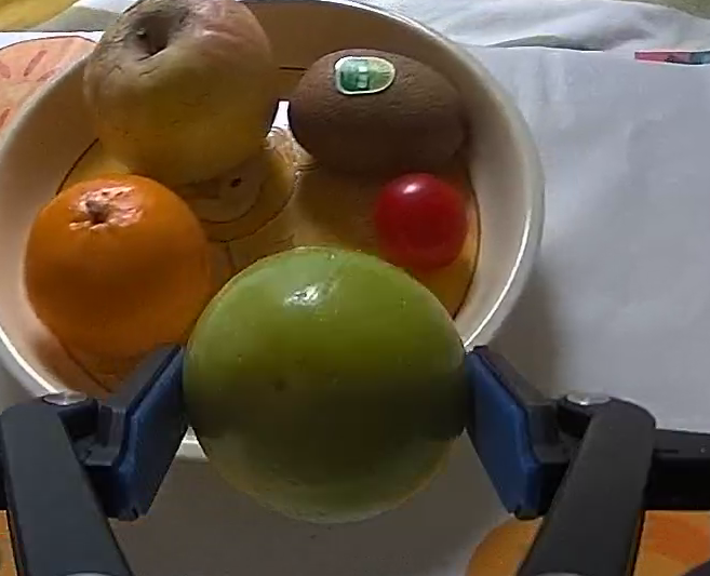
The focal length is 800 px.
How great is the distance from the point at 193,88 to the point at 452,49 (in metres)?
0.10

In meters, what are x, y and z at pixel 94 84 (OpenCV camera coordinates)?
(-0.092, -0.070, 0.268)

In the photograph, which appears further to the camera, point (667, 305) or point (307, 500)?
point (667, 305)

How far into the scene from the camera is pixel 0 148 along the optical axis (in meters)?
0.28

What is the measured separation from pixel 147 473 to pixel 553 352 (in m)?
0.19

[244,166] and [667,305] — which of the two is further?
[244,166]

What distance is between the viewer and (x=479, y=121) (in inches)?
11.41

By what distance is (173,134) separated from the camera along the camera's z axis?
26.2 cm

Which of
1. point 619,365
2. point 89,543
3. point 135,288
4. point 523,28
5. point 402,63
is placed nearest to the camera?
point 89,543

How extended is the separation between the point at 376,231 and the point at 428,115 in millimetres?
46

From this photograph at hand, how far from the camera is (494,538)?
0.23 meters

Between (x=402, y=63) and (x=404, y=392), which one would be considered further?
(x=402, y=63)

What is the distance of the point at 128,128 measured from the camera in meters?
0.26

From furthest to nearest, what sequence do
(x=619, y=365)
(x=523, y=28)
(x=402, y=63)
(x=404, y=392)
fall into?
(x=523, y=28) → (x=402, y=63) → (x=619, y=365) → (x=404, y=392)

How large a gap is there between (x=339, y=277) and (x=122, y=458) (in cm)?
4.6

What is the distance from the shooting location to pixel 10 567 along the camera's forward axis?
0.23 meters

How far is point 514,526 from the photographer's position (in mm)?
237

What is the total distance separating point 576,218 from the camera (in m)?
0.30

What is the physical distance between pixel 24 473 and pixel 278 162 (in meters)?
0.24

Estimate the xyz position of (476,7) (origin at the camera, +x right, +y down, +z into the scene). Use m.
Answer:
(0.103, -0.231, 0.637)

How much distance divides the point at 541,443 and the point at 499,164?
193mm

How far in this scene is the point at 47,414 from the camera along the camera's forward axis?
9.9cm

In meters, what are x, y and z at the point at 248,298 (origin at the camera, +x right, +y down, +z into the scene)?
(-0.017, 0.002, 0.127)
